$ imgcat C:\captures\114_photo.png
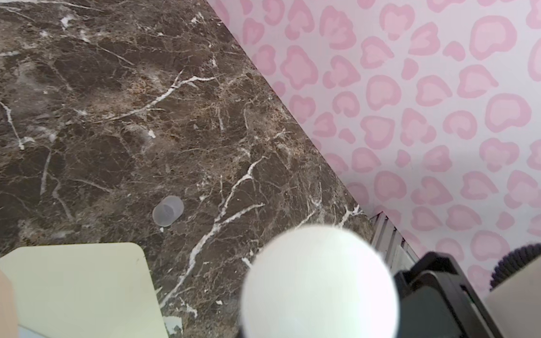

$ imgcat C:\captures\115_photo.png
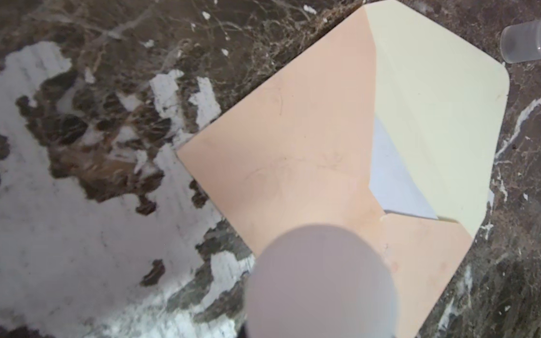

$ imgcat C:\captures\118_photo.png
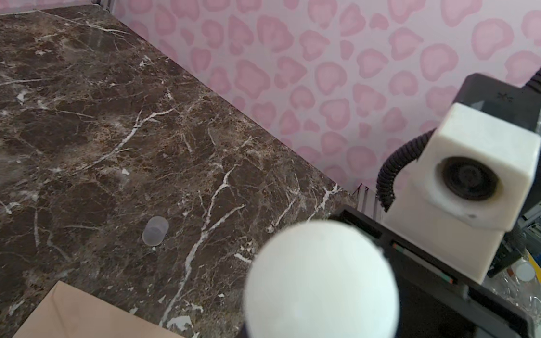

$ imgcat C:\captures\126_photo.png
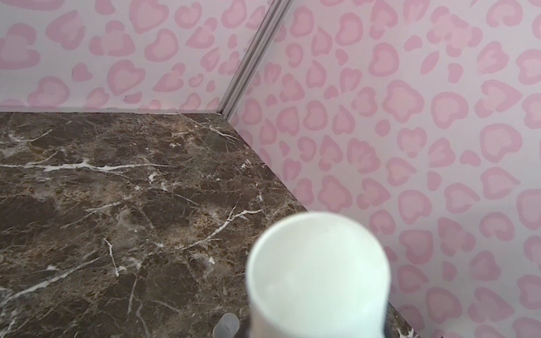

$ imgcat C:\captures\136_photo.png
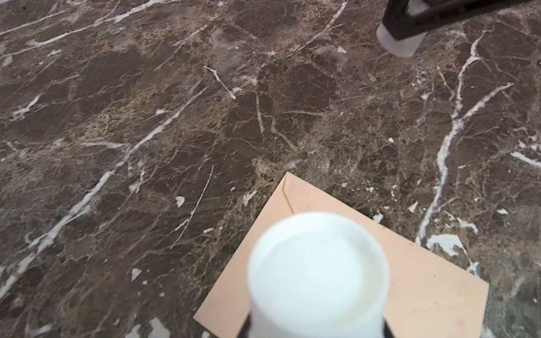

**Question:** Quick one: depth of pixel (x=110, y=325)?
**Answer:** Pixel (x=110, y=325) is at a depth of 0.224 meters.

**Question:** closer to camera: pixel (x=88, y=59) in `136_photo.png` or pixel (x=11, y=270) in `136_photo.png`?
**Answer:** Measured from the camera, the closer of pixel (x=88, y=59) in `136_photo.png` and pixel (x=11, y=270) in `136_photo.png` is pixel (x=11, y=270) in `136_photo.png`.

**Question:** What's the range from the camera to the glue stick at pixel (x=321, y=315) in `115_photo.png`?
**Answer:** From the lens, the glue stick at pixel (x=321, y=315) in `115_photo.png` is about 0.050 meters away.

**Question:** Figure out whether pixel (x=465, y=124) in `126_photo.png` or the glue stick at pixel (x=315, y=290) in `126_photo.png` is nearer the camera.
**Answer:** Between pixel (x=465, y=124) in `126_photo.png` and the glue stick at pixel (x=315, y=290) in `126_photo.png`, the nearer to the camera turns out to be the glue stick at pixel (x=315, y=290) in `126_photo.png`.

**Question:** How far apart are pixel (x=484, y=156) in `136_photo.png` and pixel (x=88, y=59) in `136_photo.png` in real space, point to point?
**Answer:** Pixel (x=484, y=156) in `136_photo.png` and pixel (x=88, y=59) in `136_photo.png` sit about 0.390 meters from each other.

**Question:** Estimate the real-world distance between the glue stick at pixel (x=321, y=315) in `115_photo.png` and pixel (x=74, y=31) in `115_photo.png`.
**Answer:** Measured point to point, the glue stick at pixel (x=321, y=315) in `115_photo.png` and pixel (x=74, y=31) in `115_photo.png` are 0.111 meters apart.

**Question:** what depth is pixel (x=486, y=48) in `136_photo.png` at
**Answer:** The camera's distance to pixel (x=486, y=48) in `136_photo.png` comes out to 0.328 meters.

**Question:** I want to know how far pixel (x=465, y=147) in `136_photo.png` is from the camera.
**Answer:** The camera's distance to pixel (x=465, y=147) in `136_photo.png` comes out to 0.266 meters.

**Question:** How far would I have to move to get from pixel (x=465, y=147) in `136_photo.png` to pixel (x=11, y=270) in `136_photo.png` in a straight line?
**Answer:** The segment joining pixel (x=465, y=147) in `136_photo.png` and pixel (x=11, y=270) in `136_photo.png` has a length of 0.349 meters.

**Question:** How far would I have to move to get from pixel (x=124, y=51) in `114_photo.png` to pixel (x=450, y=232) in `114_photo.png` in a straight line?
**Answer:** Straight-line distance, pixel (x=124, y=51) in `114_photo.png` to pixel (x=450, y=232) in `114_photo.png`: 0.671 meters.

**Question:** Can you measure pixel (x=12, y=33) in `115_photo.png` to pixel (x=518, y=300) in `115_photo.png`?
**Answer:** A straight line from pixel (x=12, y=33) in `115_photo.png` to pixel (x=518, y=300) in `115_photo.png` would be 0.332 meters long.

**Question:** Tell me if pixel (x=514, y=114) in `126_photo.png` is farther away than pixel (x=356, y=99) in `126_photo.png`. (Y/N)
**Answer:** N.

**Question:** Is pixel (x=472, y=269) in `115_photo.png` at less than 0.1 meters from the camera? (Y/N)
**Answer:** N.

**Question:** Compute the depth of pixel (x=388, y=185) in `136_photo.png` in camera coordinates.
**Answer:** The z-distance from the camera to pixel (x=388, y=185) in `136_photo.png` is 0.254 meters.

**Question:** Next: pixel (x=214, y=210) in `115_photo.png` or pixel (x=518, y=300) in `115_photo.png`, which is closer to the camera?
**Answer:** Of pixel (x=214, y=210) in `115_photo.png` and pixel (x=518, y=300) in `115_photo.png`, the camera is closer to pixel (x=214, y=210) in `115_photo.png`.

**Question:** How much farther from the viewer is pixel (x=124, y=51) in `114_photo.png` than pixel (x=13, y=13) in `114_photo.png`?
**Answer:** Along the depth axis, pixel (x=124, y=51) in `114_photo.png` lies beyond pixel (x=13, y=13) in `114_photo.png` by 0.073 meters.

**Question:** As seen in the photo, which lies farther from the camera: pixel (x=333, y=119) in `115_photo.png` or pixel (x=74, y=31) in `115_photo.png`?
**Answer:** Of pixel (x=333, y=119) in `115_photo.png` and pixel (x=74, y=31) in `115_photo.png`, the one with the larger depth is pixel (x=333, y=119) in `115_photo.png`.

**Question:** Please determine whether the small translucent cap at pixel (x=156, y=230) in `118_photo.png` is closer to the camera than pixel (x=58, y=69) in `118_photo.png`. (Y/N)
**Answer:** Y.

